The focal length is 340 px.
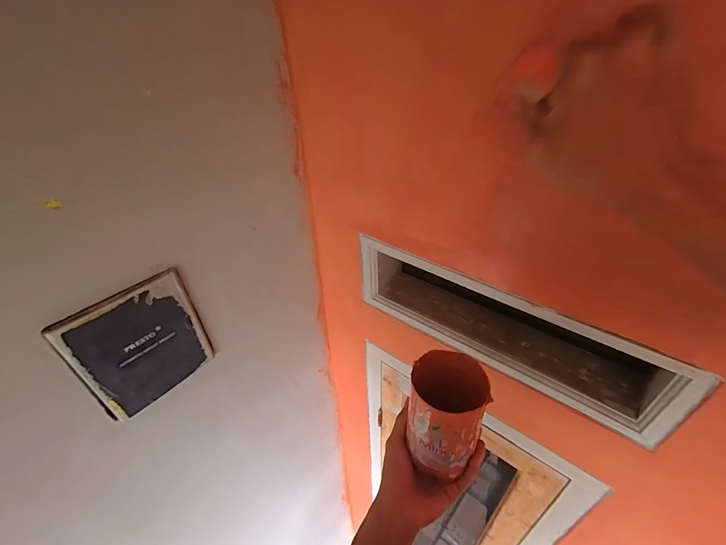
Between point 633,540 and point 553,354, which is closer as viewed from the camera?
point 553,354

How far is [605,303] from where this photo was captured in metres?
0.381

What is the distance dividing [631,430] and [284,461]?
2.698 ft

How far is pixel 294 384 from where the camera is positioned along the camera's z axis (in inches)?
31.72

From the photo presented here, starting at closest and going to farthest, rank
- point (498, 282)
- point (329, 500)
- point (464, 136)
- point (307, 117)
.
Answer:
point (464, 136) < point (498, 282) < point (307, 117) < point (329, 500)

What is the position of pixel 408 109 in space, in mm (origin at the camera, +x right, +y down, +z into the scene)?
(57, -204, 426)

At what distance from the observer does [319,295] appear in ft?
2.427

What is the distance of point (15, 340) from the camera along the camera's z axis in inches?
14.39

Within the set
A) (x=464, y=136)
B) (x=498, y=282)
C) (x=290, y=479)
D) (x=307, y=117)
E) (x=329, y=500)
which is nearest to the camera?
(x=464, y=136)

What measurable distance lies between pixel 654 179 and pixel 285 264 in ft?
1.745

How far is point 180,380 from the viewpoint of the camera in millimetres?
528

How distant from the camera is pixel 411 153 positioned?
0.452 metres

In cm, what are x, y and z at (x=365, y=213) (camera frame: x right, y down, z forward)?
(0.5, -9.8, 56.2)

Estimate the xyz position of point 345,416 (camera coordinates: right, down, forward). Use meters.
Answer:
(-0.064, 0.539, 1.277)

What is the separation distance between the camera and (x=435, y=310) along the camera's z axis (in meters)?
0.613

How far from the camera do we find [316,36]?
441mm

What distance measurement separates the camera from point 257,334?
634 millimetres

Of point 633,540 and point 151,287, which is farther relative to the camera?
point 633,540

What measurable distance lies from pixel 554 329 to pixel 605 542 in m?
1.313

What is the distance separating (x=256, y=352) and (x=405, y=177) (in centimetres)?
42.2

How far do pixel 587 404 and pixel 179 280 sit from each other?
1.958ft

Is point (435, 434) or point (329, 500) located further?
point (329, 500)

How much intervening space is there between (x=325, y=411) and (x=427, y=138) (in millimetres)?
833
